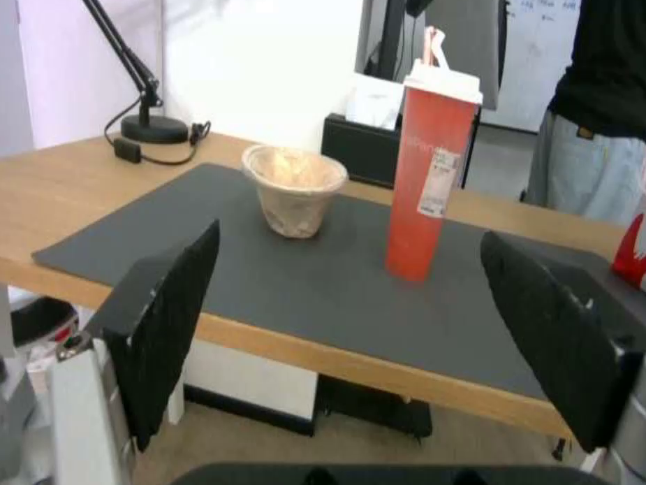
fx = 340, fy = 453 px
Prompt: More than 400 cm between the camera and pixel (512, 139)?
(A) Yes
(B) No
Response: (B)

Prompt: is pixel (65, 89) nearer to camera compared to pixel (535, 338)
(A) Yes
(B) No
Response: (B)

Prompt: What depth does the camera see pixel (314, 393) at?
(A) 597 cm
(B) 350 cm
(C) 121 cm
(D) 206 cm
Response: (C)

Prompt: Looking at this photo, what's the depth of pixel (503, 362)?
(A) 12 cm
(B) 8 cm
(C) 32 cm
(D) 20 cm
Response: (C)

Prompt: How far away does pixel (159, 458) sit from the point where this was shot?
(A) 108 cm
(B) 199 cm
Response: (A)

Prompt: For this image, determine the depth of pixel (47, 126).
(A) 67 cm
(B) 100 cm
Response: (B)

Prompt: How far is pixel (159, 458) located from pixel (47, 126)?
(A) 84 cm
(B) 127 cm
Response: (A)

